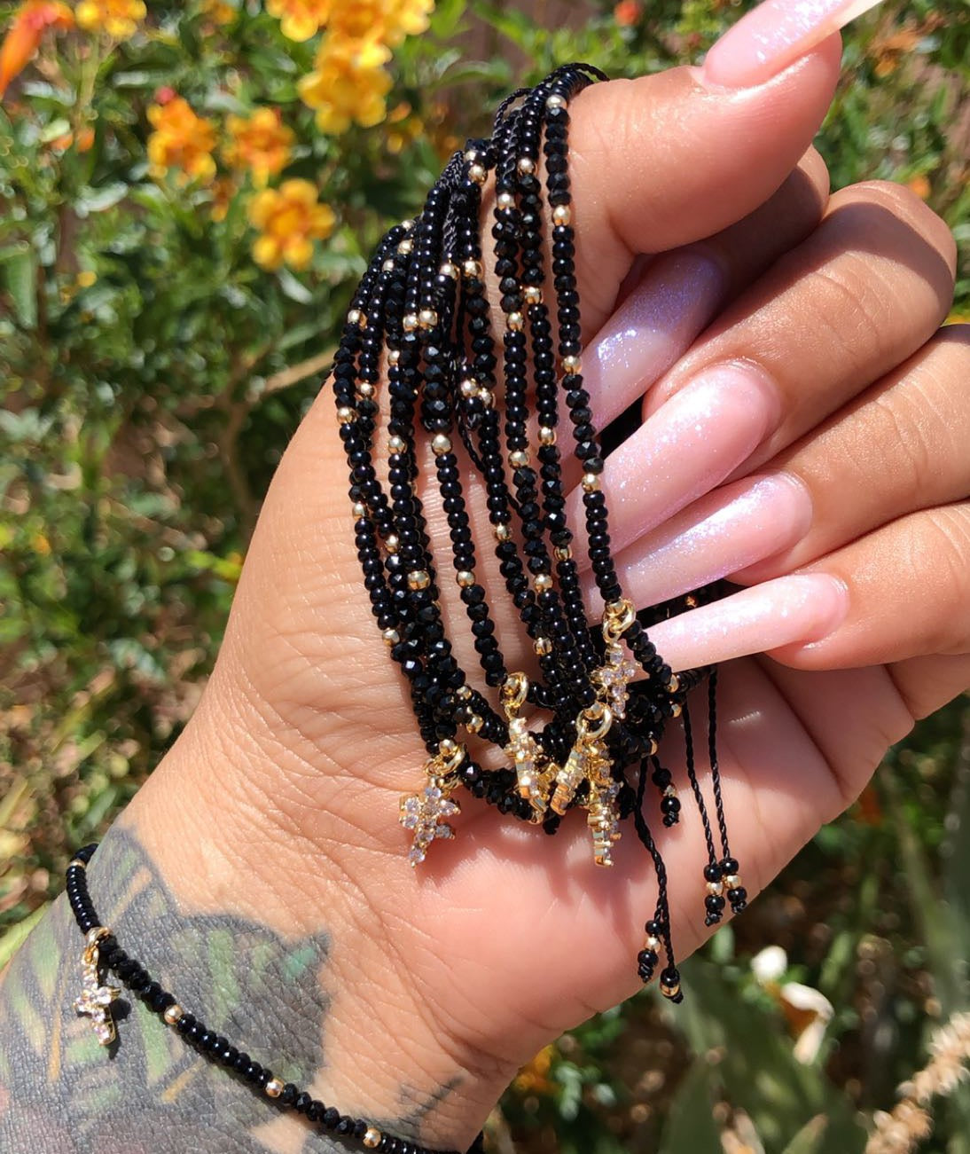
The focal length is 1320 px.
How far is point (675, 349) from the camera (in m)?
0.15
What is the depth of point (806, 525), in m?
0.15
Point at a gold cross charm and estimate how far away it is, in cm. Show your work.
Pixel: (95, 989)
Endpoints: (90, 930), (102, 1045)
Span in the image = √((102 − 90)² + (1045 − 930)²) = 116 px
Physical span ≈ 1.5 cm
Depth = focal length × physical span ÷ span in the image = 1320 × 1.5 ÷ 116 = 17.1 cm
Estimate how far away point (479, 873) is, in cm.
17.1
